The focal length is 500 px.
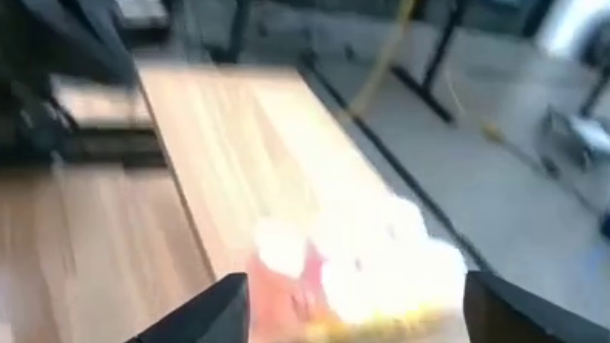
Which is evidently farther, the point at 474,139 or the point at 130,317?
the point at 474,139

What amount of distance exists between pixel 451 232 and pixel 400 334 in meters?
1.993

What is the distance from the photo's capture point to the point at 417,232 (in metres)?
0.332

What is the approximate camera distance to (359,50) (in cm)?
371.1

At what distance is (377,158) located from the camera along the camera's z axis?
8.386 feet

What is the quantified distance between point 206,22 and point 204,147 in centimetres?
302.8

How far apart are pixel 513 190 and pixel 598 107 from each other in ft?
5.813

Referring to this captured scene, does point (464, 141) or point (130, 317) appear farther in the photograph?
point (464, 141)

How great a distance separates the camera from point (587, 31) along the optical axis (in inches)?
193.45

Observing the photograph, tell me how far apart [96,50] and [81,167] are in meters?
0.358

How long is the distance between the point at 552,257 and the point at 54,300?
2.277 meters

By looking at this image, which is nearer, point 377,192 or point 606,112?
point 377,192

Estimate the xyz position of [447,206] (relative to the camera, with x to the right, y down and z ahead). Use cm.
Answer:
(67.8, 16.7, 236.5)

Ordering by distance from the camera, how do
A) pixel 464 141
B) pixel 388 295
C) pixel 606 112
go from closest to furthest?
pixel 388 295 → pixel 464 141 → pixel 606 112

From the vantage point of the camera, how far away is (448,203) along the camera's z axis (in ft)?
7.858

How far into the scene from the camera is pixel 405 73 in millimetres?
3588

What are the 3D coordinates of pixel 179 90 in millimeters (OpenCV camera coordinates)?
(-128, -83, 525)

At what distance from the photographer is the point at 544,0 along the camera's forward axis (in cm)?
489.4

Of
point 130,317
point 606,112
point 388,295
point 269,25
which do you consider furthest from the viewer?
point 606,112

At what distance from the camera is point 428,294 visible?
0.299 meters

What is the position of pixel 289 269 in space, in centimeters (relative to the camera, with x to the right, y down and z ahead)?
(-0.9, 5.6, 28.5)

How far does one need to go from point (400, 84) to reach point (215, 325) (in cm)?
347.9

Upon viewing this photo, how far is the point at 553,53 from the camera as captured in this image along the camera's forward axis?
16.751ft
